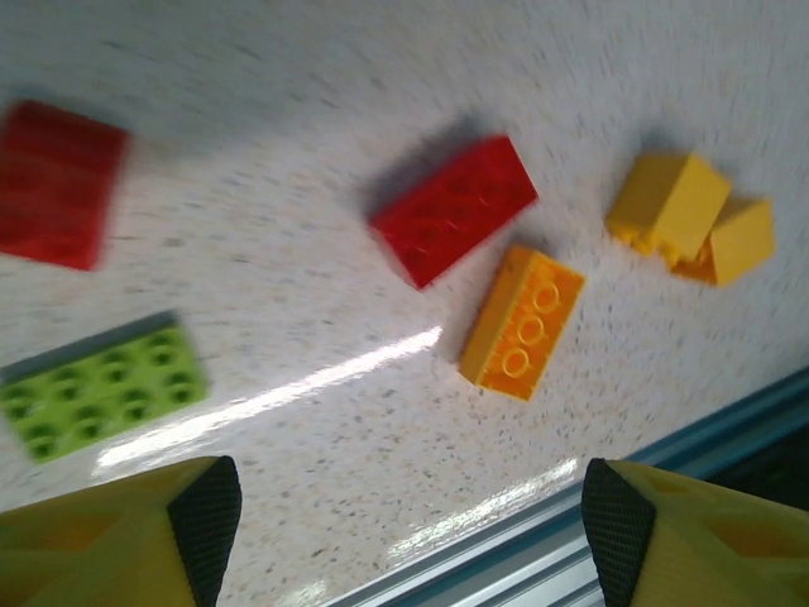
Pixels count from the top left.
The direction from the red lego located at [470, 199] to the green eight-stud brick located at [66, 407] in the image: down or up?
Down.
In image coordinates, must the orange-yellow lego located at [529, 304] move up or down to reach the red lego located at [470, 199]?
Up.
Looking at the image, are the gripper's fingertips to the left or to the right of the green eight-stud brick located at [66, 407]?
Right.
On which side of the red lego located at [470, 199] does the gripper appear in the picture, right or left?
Left.
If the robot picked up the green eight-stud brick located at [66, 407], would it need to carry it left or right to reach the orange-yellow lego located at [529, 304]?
Right.
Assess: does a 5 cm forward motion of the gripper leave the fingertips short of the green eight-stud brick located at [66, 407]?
Yes.
